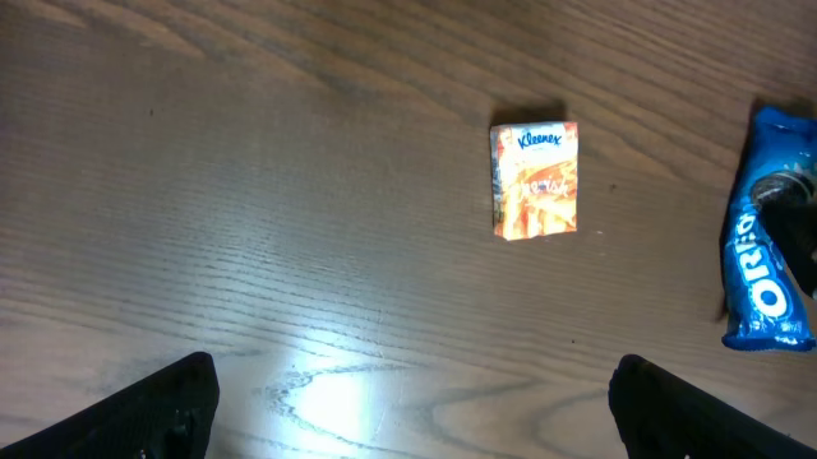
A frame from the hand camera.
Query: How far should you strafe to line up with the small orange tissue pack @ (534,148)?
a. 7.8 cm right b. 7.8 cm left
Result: a.
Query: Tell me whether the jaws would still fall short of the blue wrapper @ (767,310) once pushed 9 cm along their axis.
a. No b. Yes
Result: b.
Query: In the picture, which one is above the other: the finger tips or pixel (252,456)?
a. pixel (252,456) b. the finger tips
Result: b.
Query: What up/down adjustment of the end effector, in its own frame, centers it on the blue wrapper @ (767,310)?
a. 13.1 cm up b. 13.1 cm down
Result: b.
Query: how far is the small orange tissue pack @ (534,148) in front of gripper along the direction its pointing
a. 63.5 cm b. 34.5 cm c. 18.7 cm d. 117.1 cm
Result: c.
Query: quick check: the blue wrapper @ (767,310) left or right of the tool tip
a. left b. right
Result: b.
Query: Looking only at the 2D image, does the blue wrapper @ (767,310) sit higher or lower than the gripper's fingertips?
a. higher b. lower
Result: a.
